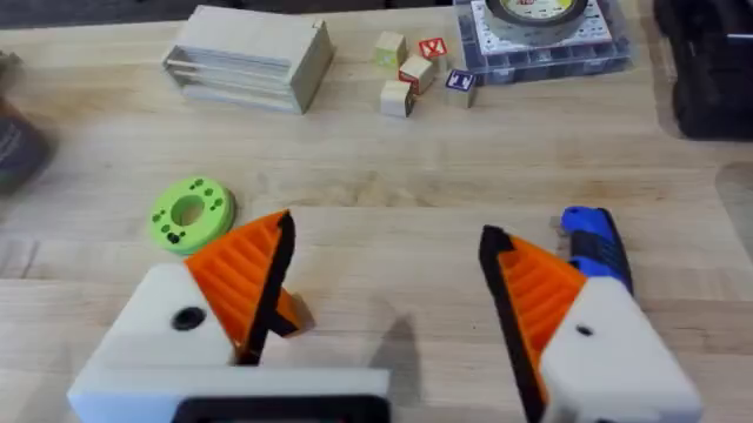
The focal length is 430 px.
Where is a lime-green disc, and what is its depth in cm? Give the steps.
Position in the image: (192, 216)
Endpoints: (153, 237), (228, 190)
Size in pixels = √((228 - 153)² + (237 - 190)²) = 89 px
Physical size ≈ 9.0 cm
Depth = focal length · physical size / size in pixels = 430 · 9.0 / 89 = 43.5 cm
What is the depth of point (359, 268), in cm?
42.9
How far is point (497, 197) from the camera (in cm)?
44.8
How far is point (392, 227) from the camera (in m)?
0.446
